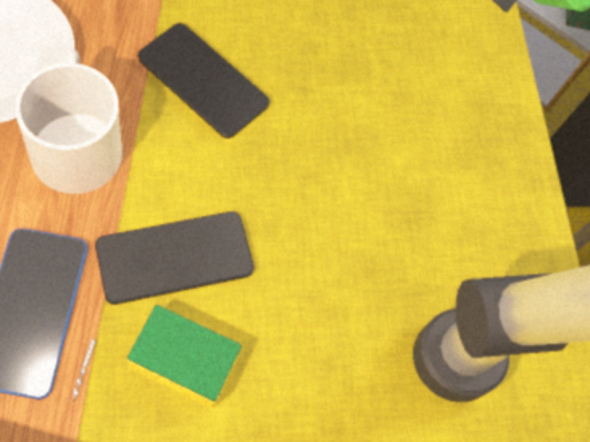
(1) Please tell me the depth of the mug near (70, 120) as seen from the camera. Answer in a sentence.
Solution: Relative to the camera, the mug near (70, 120) sits at a depth of 798 millimeters.
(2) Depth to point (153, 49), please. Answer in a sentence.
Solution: Point (153, 49) has a depth from the camera of 844 millimeters.
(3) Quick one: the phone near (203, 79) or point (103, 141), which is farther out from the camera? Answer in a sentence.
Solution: Of point (103, 141) and the phone near (203, 79), the camera is farther from the phone near (203, 79).
